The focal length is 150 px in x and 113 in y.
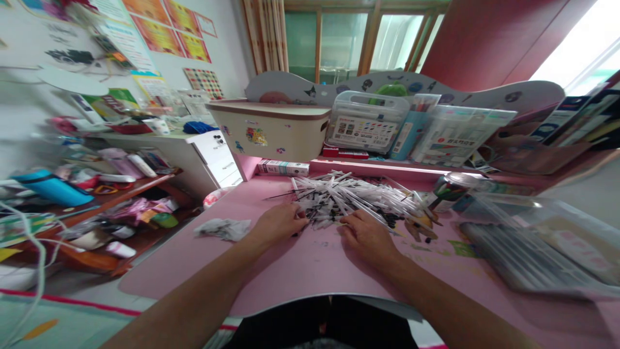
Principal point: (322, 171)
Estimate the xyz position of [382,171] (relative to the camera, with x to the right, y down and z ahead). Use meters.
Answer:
(0.215, -0.002, 0.540)

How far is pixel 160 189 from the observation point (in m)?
0.958

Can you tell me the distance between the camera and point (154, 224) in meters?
0.910

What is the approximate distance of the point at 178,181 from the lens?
1010mm

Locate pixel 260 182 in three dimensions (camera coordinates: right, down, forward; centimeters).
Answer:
(-20.5, 4.8, 49.8)

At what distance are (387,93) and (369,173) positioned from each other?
31.7 cm

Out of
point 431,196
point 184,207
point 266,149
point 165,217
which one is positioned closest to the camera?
point 266,149

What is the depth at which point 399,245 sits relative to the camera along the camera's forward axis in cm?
31.0

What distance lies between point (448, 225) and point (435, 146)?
25.9cm

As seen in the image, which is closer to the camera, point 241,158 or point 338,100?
point 338,100

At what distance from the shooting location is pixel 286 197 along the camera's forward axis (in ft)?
1.422

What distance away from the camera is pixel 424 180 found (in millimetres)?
514

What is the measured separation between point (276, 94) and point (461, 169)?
0.527 meters

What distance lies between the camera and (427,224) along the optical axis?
36.5 centimetres

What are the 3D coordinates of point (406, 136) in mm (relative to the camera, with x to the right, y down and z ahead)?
(191, -110, 346)

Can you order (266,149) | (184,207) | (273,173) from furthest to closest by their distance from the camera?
(184,207)
(273,173)
(266,149)

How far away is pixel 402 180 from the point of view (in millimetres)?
522

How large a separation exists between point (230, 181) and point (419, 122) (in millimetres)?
1219

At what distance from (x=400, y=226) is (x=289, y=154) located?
0.339 metres

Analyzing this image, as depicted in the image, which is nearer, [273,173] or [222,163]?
[273,173]

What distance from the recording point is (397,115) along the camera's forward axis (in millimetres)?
332

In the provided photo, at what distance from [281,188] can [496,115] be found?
0.519 meters

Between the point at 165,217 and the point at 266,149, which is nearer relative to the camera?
the point at 266,149
